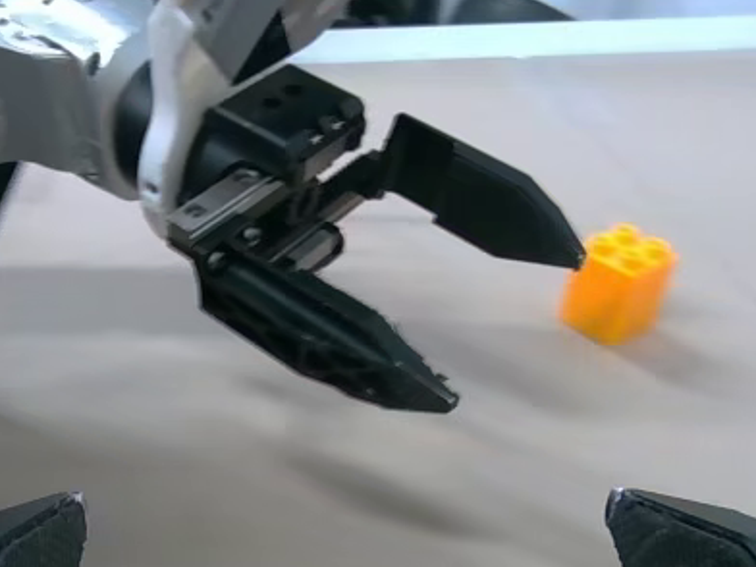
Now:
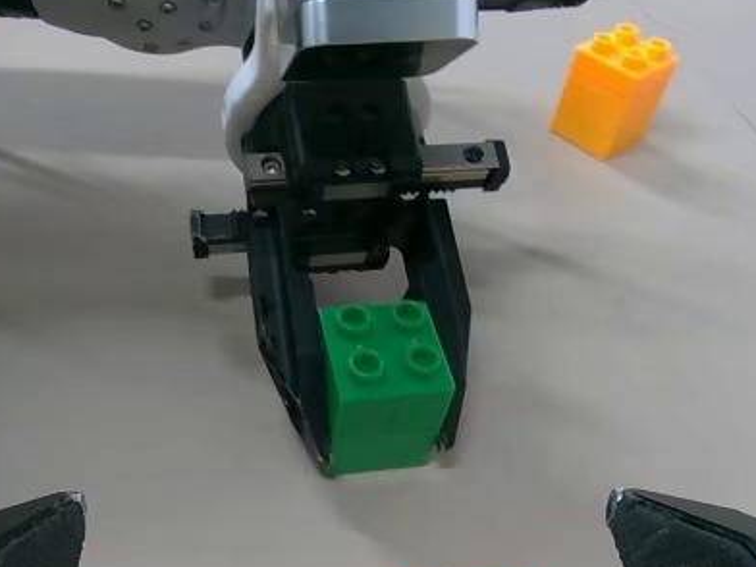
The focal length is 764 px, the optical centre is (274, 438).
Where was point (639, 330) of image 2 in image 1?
hidden
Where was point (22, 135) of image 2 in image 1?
[77, 329]
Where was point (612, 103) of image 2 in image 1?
[611, 296]
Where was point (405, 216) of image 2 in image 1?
moved
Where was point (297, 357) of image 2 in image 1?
moved
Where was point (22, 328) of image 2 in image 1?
hidden
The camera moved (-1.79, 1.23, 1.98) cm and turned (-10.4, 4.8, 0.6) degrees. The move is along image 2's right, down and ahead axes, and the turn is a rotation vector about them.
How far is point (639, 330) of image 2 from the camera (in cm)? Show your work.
Same point in image 1: hidden, so can't triangulate
Depth by eye ≈ 25.8 cm
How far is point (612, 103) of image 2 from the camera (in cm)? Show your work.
Same point in image 1: (611, 296)
Lens distortion: small
Corrected for the turn = (611, 296) rotated by (10.4, -4.8, -0.6) degrees = (550, 150)
Parallax in x = 550 - 612 = -62 px
Pixels from centre = 550 - 274 = 276 px
Depth = (focal length * move right - pixels from centre * move ahead) / parallax = (764 * (-1.79) - 276 * 1.98) / (-62) = (-1367.56 - 546.48) / (-62) = -1914.04 / (-62) = 30.9 cm
